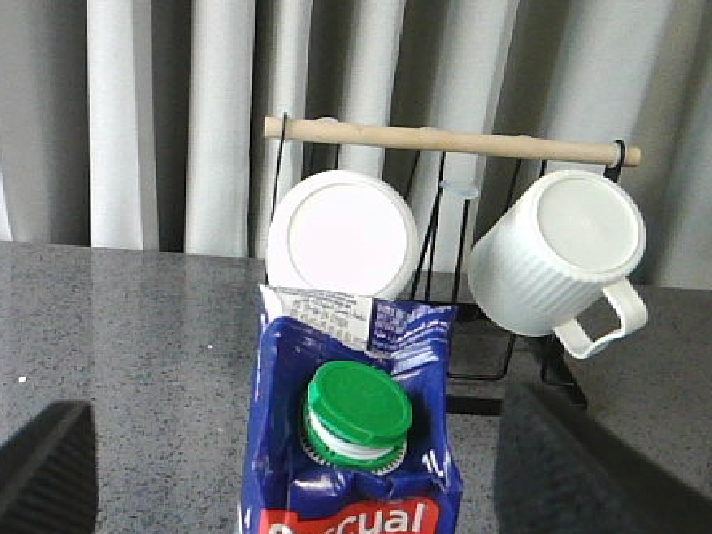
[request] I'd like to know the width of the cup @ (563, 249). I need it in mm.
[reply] 110 mm, roughly.
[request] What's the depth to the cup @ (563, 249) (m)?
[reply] Estimated at 0.454 m.
